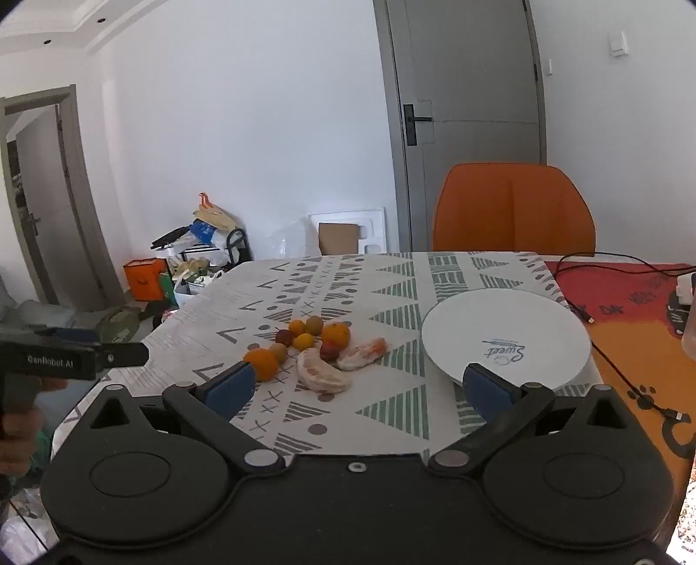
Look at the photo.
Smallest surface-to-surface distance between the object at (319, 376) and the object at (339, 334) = 0.014m
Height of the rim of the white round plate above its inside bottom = 0.033m
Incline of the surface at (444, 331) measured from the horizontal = 38 degrees
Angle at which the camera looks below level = 28 degrees
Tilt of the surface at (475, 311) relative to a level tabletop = 34 degrees
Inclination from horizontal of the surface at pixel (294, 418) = 0 degrees
